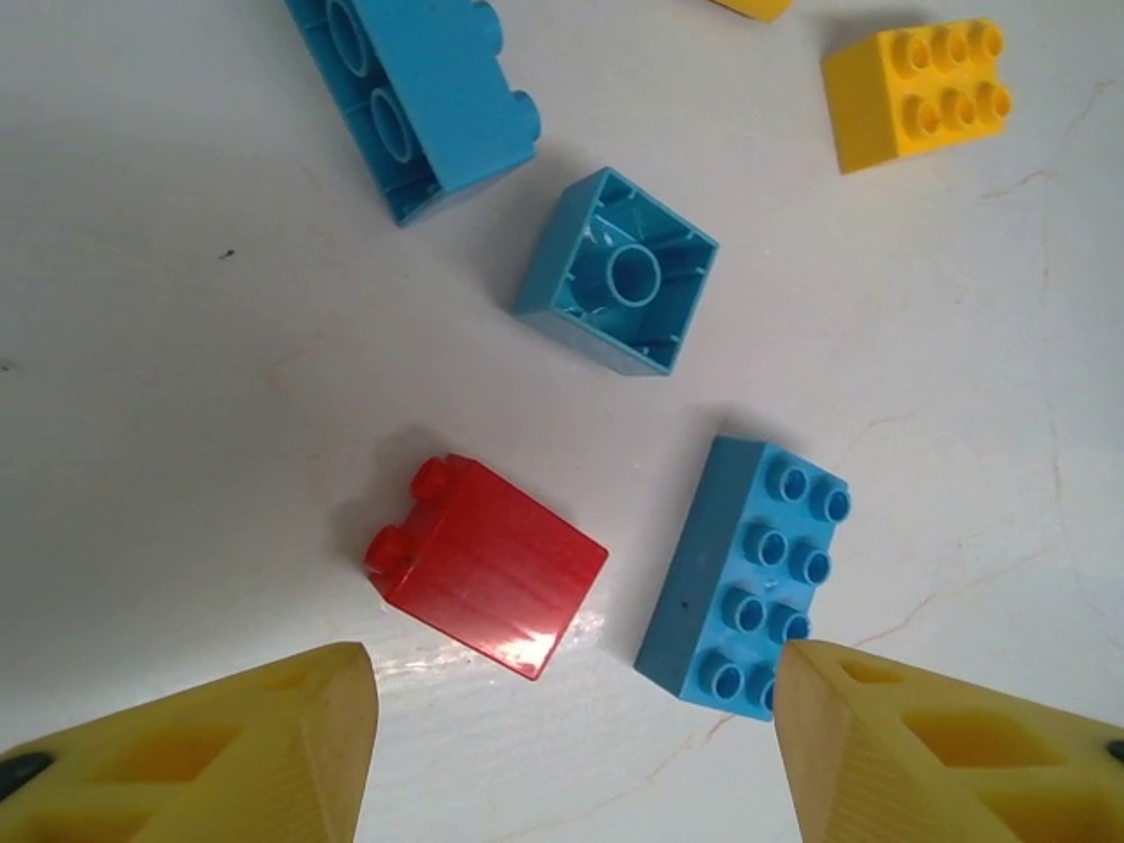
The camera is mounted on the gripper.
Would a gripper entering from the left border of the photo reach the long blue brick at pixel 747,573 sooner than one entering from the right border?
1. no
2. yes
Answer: 1. no
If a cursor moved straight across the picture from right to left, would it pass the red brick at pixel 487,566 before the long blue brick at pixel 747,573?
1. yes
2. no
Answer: 2. no
